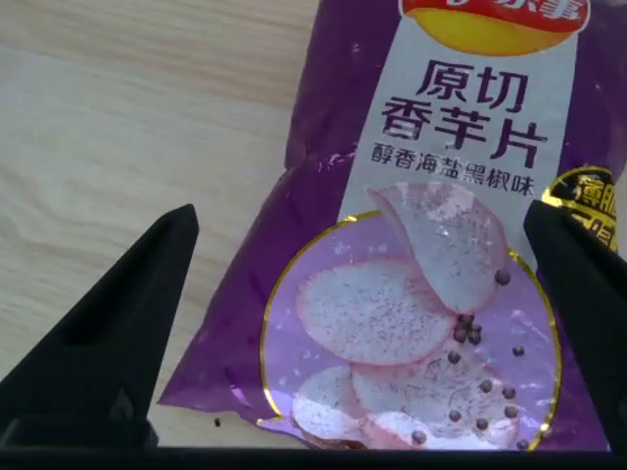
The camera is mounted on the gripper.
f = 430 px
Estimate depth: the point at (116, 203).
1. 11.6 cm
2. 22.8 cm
2
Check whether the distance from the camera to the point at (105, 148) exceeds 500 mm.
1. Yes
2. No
2
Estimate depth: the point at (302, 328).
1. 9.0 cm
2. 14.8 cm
2
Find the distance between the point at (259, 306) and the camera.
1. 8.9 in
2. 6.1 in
2
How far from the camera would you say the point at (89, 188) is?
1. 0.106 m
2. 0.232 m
2
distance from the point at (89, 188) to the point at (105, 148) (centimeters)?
2.4 cm
